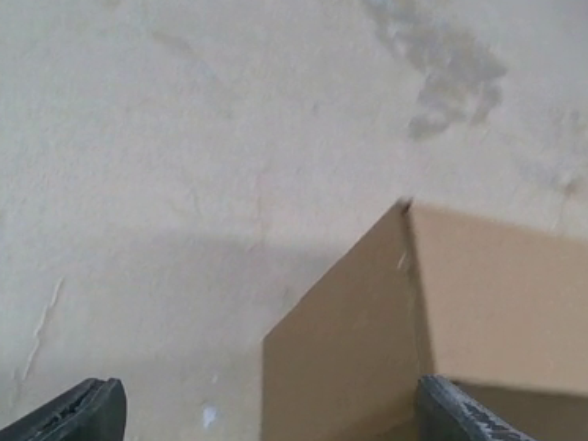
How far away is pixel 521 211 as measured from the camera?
1.147ft

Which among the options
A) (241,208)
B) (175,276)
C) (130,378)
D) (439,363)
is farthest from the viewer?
(241,208)

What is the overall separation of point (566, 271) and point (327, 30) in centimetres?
20.2

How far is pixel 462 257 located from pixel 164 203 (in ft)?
0.394

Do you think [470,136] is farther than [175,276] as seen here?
Yes

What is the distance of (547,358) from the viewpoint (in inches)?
6.71

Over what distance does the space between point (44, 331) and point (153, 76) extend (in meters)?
0.120

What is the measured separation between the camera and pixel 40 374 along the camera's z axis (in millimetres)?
200

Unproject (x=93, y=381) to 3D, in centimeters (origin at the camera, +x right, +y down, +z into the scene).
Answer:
(-4.0, 3.2, 13.3)

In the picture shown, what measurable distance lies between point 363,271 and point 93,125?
125 millimetres

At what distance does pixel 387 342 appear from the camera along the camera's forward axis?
0.563ft

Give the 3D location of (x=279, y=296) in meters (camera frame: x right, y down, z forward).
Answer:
(-0.005, 0.029, 0.254)

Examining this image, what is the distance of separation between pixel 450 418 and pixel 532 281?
8.2cm

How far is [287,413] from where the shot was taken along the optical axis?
210 millimetres

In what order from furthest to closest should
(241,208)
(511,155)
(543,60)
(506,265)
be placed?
1. (543,60)
2. (511,155)
3. (241,208)
4. (506,265)

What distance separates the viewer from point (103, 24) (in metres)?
0.284

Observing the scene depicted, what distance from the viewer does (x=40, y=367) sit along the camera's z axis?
0.660 feet

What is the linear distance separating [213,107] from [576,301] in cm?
16.6

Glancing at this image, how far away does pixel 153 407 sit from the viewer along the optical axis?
210 millimetres

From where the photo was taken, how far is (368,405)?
0.564 feet

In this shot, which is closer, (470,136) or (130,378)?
(130,378)

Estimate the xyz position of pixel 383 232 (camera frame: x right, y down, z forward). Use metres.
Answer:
(0.024, 0.004, 0.184)

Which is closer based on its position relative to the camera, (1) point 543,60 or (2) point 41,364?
(2) point 41,364
